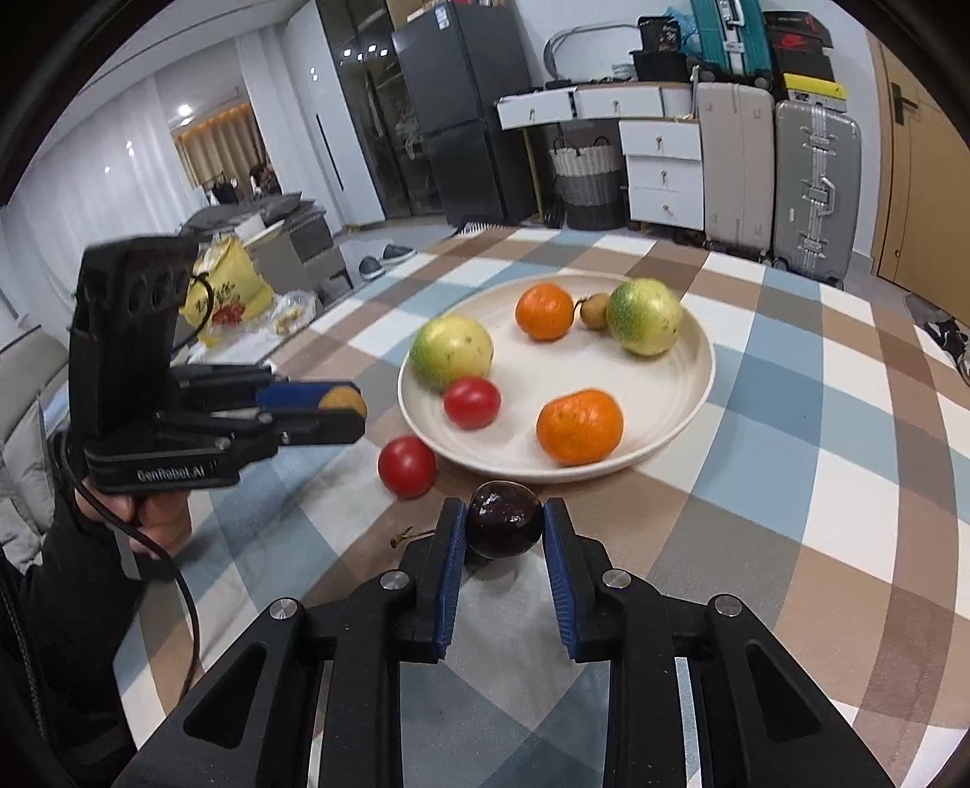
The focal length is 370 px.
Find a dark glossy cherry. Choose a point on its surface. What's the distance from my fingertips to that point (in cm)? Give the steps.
Where the fingertips would meet: at (506, 521), depth ≈ 12.9 cm
Dark glossy cherry: at (503, 519), depth ≈ 12.7 cm
Ahead = object depth − fingertip depth = 12.7 − 12.9 = -0.2 cm
Right of the fingertips ≈ -0.1 cm
Down from the fingertips ≈ -0.1 cm
Distance = √(ahead² + right² + down²) = √((-0.2)² + (-0.1)² + (-0.1)²) = 0.2 cm
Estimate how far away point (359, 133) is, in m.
2.371
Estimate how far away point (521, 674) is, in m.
0.138
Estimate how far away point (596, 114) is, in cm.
133.6
